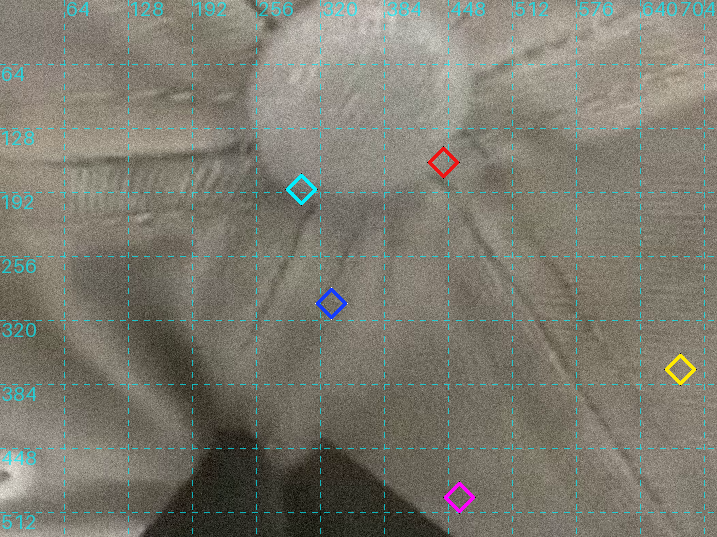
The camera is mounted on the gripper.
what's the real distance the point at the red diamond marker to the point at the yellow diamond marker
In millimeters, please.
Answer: 38 mm
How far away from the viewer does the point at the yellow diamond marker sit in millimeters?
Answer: 110 mm
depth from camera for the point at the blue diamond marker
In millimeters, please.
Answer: 101 mm
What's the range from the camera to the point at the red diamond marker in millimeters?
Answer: 97 mm
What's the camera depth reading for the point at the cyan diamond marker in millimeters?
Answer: 93 mm
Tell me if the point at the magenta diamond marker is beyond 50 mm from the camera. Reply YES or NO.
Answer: YES
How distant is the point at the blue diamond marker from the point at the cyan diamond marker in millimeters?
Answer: 15 mm
